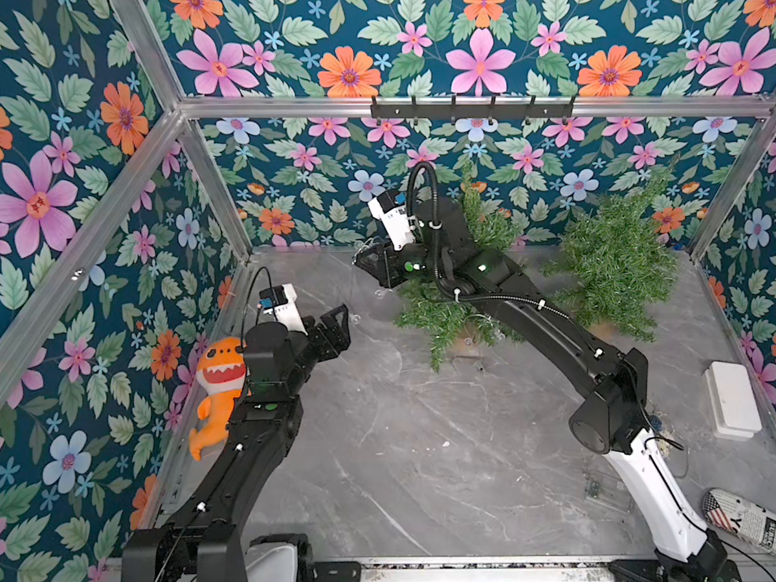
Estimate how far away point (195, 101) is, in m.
0.95
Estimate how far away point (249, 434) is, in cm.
57.7
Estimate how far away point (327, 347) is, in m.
0.76
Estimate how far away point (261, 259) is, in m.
1.23
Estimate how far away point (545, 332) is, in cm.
60.9
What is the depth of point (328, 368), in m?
1.01
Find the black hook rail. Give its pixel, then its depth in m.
(380, 111), 0.933 m
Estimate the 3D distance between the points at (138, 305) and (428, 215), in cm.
60.0
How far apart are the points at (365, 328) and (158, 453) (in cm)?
47.0
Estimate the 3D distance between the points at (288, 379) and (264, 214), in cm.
66.2
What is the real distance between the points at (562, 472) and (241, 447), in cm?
57.5
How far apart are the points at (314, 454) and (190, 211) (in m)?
0.59
